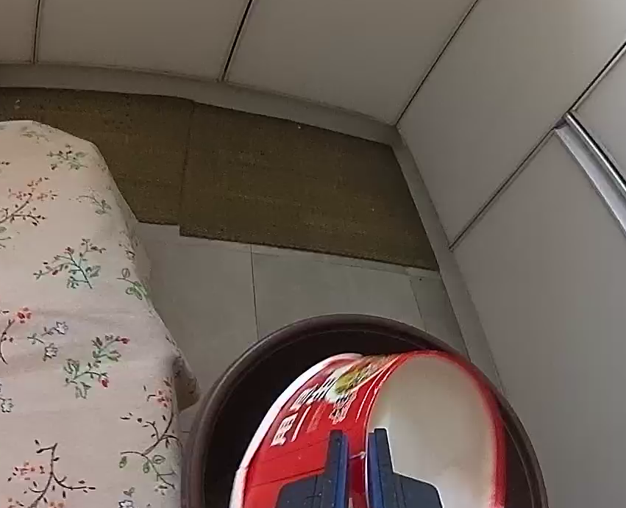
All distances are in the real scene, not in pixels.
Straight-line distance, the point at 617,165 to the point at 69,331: 23.3 inches.
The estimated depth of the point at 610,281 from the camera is 18.0 inches.
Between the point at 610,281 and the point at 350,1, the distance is 26.2 inches.
